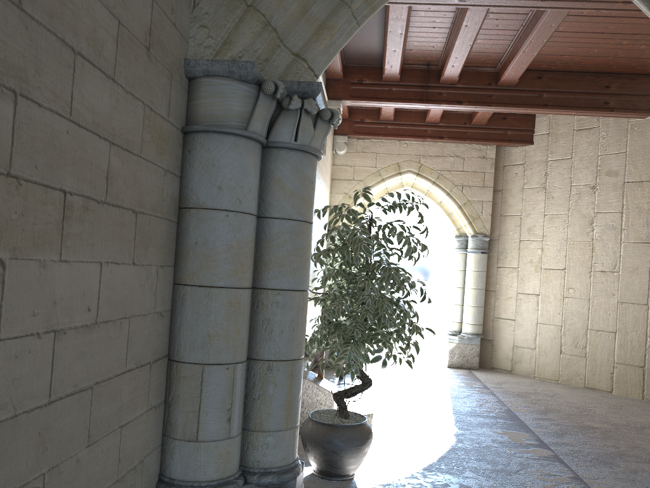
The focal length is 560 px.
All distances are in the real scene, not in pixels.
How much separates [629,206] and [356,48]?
138 inches

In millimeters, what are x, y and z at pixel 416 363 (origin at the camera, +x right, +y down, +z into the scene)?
(1233, 1247, 7557)

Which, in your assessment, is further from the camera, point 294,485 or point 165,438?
point 294,485

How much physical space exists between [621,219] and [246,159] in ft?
19.1

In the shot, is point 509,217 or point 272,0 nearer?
point 272,0

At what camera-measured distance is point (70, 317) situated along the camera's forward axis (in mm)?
1143

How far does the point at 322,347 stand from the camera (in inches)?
129

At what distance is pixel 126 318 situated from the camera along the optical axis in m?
1.41

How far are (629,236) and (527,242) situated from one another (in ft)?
3.99

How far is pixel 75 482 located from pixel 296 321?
0.85 m

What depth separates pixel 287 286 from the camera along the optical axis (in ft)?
6.06

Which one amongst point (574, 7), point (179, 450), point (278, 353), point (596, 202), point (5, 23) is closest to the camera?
point (5, 23)

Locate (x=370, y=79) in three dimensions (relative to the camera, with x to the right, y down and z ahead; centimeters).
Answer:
(47, -199, 586)

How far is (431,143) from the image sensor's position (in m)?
7.41

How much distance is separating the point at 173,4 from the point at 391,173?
604cm

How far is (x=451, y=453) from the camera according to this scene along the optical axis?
369 cm

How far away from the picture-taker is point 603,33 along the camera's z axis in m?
4.83

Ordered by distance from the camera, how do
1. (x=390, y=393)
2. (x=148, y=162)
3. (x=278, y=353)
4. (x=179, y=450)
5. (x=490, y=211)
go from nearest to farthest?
1. (x=148, y=162)
2. (x=179, y=450)
3. (x=278, y=353)
4. (x=390, y=393)
5. (x=490, y=211)

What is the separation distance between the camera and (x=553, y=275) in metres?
6.88

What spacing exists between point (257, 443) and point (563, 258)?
5899 millimetres

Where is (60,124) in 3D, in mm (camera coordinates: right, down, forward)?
(-499, -274, 1061)

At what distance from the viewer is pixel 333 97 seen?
5.89 metres

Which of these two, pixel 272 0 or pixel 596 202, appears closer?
pixel 272 0
